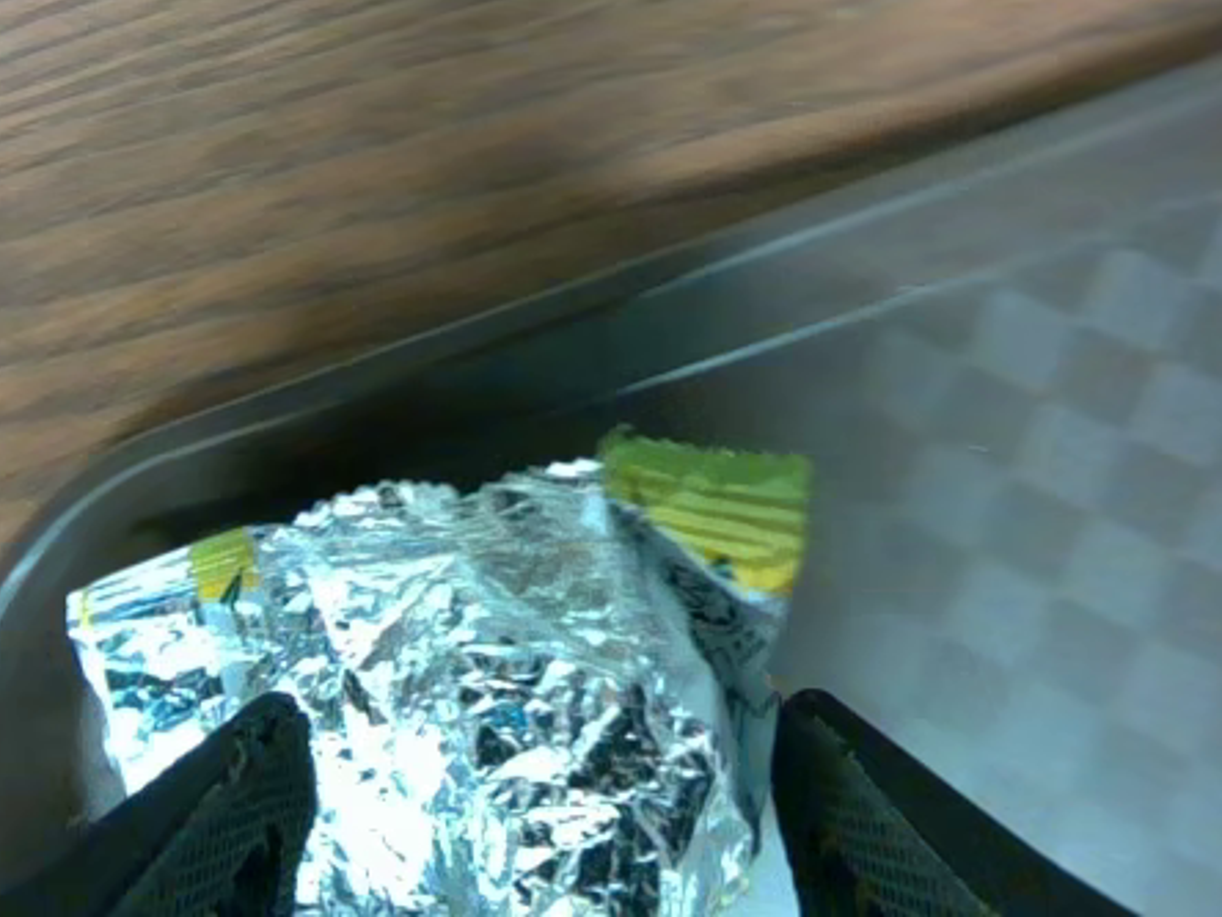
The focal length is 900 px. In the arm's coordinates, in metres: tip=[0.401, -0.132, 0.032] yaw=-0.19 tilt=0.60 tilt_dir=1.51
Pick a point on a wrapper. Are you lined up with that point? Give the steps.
Wrapper: pixel (507, 631)
Spot straight below the gripper: (526, 739)
Error right in the picture ≈ -0.001 m
Error up in the picture ≈ 0.012 m
Picture right, in the arm's axes = (cos(yaw), sin(yaw)) = (cos(-0.19), sin(-0.19)) = (0.982, -0.189)
Picture up, in the arm's axes = (-sin(yaw), cos(yaw)) = (0.189, 0.982)
Move = error right × picture right + error up × picture up = -0.001 × (0.982, -0.189) + 0.012 × (0.189, 0.982) = (0.001, 0.012) m
Goal = tip + move = (0.401, -0.132) + (0.001, 0.012) = (0.402, -0.120) m
Length of the move = √(0.001² + 0.012²) = 0.012 m
Lined up (within 0.02 m)? 0.012 < 0.02, so yes
